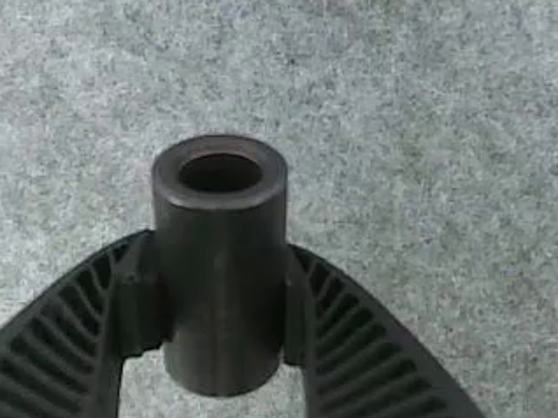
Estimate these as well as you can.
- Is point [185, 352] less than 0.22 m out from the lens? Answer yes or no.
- yes
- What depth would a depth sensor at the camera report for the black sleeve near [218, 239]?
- 0.112 m
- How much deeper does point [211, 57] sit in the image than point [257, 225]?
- 0.122 m
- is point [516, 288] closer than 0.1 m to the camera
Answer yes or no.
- no
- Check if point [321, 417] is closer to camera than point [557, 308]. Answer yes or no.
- yes
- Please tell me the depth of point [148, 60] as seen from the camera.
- 0.238 m
